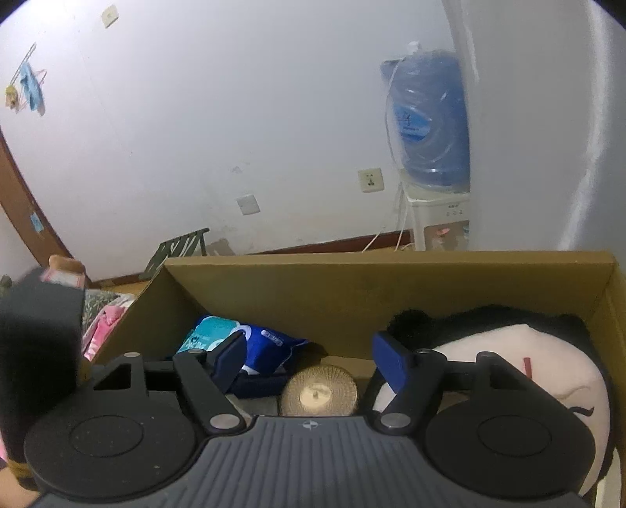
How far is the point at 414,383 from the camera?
0.242ft

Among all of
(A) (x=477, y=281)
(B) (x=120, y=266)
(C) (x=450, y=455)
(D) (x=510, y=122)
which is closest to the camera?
(C) (x=450, y=455)

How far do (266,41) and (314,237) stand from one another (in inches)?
30.98

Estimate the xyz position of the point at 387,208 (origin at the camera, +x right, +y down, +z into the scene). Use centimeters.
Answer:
(28.3, -21.4, 105.4)

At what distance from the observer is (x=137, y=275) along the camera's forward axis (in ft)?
5.343

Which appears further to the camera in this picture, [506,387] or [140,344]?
[140,344]

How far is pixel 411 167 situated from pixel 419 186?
6.8 cm

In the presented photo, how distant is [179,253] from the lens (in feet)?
3.881

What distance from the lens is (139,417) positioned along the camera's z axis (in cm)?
5.2

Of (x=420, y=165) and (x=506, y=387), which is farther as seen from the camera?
(x=420, y=165)

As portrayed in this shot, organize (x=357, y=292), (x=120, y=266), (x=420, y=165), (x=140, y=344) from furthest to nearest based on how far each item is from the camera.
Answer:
(x=120, y=266) → (x=420, y=165) → (x=140, y=344) → (x=357, y=292)

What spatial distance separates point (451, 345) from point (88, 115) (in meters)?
1.568

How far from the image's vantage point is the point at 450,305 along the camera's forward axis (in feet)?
0.562

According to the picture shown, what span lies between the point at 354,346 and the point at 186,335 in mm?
166

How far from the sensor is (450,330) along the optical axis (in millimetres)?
136

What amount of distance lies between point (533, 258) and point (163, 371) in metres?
0.184

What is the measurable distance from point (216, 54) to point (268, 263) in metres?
0.930

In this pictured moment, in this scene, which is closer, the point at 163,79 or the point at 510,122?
the point at 510,122

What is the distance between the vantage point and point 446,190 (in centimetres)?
75.7

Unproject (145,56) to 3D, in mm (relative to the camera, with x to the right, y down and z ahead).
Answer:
(-626, -787, 760)

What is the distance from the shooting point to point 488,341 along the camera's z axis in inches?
4.59

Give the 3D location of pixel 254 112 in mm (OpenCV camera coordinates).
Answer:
(-196, -520, 887)

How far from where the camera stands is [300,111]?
2.813 ft
